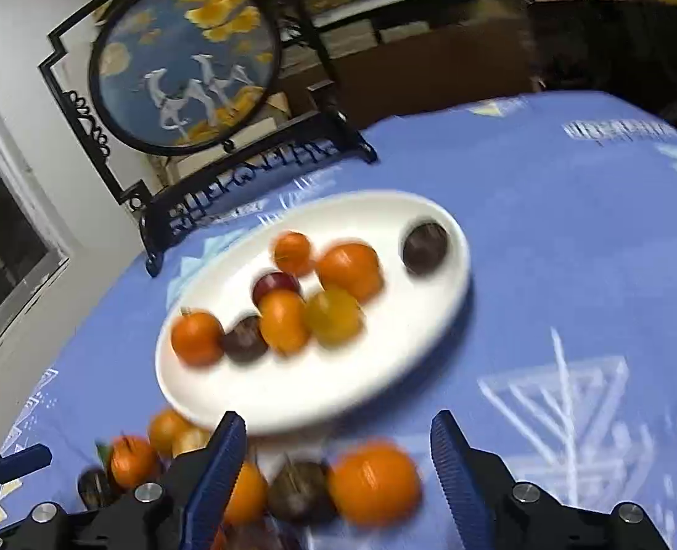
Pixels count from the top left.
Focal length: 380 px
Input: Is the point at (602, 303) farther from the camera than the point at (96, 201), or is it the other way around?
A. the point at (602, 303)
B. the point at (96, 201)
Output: B
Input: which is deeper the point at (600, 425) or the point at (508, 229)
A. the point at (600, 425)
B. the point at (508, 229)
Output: B
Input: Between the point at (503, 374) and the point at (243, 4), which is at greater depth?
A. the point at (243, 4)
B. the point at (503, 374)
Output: A
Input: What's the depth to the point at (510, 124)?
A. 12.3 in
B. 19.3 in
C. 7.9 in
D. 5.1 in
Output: B
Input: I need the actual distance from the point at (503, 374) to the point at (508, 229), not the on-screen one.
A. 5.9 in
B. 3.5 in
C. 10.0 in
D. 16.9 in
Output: A
